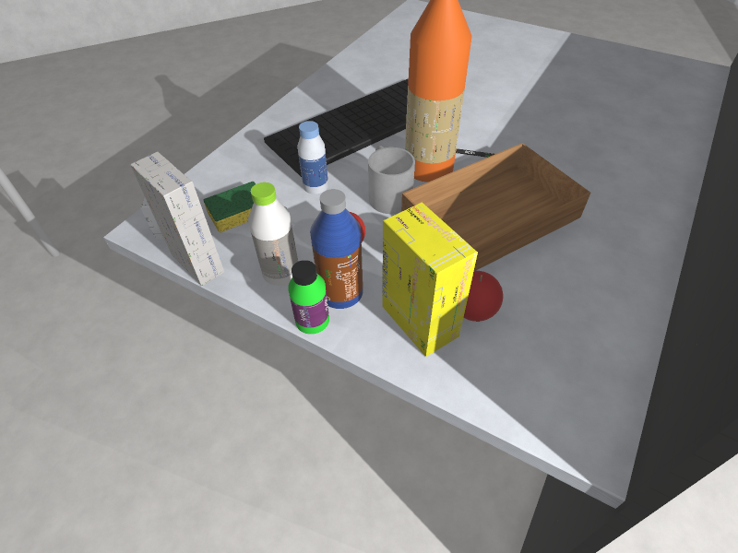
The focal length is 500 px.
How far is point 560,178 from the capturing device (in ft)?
2.67

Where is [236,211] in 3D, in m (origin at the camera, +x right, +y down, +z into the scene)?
(-0.207, -0.102, 0.789)

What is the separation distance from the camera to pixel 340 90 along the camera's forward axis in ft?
3.53

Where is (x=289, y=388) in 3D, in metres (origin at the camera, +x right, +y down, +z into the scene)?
(-0.218, 0.306, 1.378)

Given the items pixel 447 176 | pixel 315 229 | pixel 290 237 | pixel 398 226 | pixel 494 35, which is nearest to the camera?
pixel 398 226

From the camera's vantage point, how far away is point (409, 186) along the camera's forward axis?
79.7 cm

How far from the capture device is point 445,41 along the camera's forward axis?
27.36 inches

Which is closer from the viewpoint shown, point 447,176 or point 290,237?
point 290,237

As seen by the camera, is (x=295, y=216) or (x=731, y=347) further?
(x=295, y=216)

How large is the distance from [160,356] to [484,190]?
106.3cm

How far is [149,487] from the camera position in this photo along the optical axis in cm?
121.3

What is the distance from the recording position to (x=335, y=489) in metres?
1.20

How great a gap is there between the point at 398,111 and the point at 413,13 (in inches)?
19.53

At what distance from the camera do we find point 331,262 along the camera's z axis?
62.8 centimetres

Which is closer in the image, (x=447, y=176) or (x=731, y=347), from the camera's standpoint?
(x=731, y=347)

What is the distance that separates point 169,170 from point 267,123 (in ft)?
1.34

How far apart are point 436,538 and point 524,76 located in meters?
1.04

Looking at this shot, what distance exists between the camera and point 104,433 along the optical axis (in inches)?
51.26

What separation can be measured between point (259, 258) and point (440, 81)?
36.5 cm

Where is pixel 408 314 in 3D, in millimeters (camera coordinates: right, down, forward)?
(49, 48, 636)

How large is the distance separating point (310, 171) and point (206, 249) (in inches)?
8.87

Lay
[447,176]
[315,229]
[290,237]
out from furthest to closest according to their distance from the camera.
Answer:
[447,176], [290,237], [315,229]

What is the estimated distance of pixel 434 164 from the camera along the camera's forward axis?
847mm
